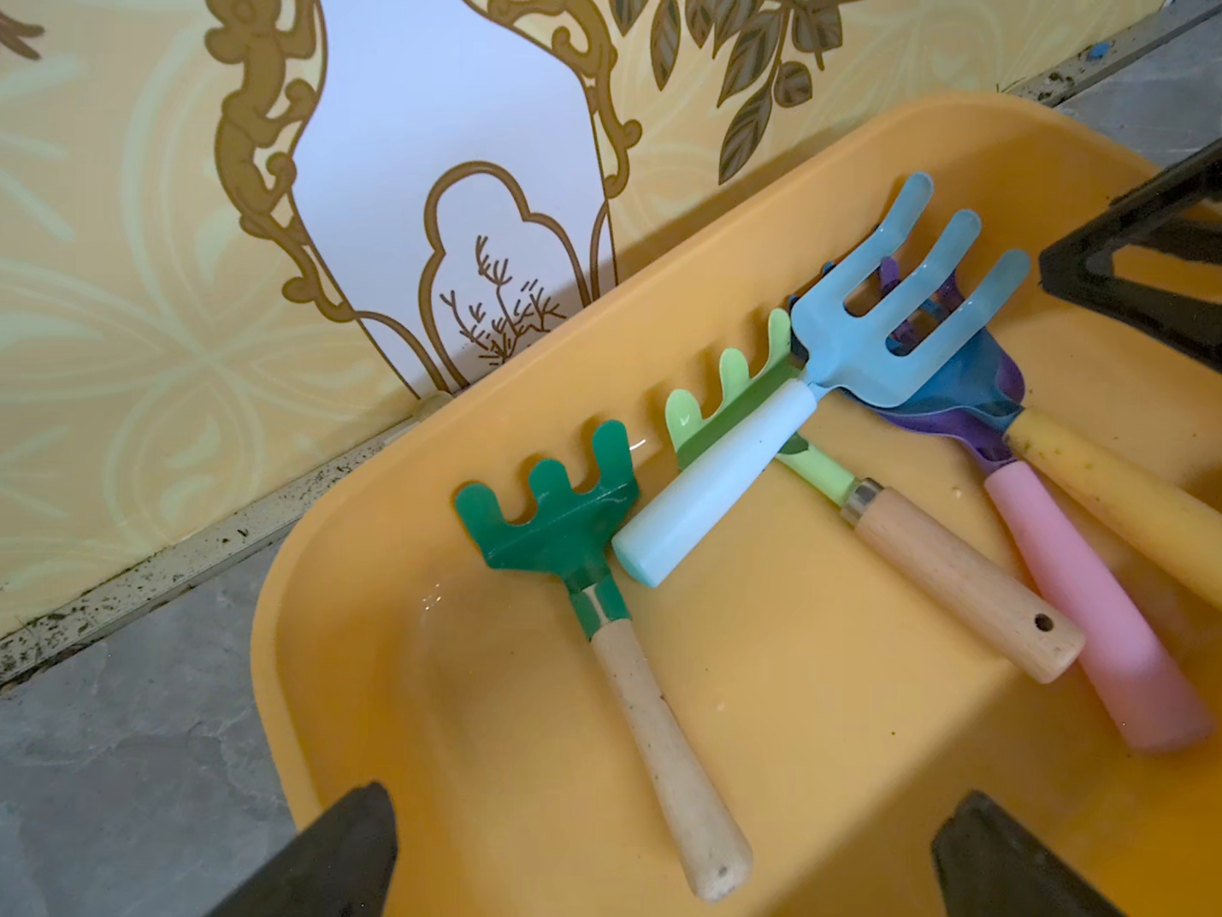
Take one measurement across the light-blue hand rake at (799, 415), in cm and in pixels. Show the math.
Actual span ≈ 20.5 cm
Endpoints: (647, 584), (978, 218)
Span in pixels = √((978 - 647)² + (584 - 218)²) = 493 px
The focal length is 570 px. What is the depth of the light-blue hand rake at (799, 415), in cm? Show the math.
Distance from the camera = focal length × actual span / span in pixels = 570 × 20.5 / 493 = 23.7 cm
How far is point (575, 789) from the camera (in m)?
0.21
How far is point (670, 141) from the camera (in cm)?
27.2
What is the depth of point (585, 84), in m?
0.23
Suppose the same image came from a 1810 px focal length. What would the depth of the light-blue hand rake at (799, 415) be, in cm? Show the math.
Distance from the camera = focal length × actual span / span in pixels = 1810 × 20.5 / 493 = 75.3 cm
